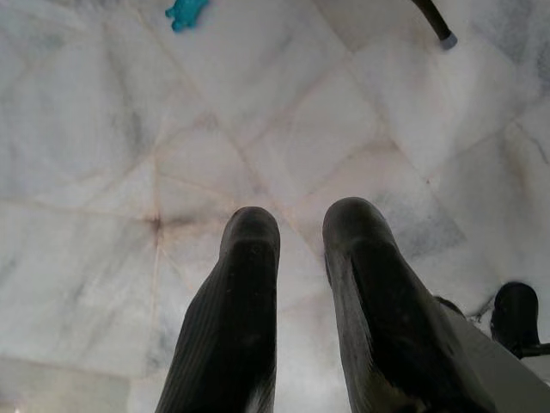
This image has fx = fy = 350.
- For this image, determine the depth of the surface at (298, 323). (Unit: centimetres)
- 66.0 centimetres
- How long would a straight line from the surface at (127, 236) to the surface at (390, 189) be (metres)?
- 0.521 metres
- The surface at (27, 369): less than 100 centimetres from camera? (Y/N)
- Y
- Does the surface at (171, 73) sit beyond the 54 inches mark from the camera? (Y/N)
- N
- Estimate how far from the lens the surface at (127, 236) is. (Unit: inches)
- 27.3 inches
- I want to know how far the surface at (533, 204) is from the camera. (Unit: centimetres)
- 63.7 centimetres
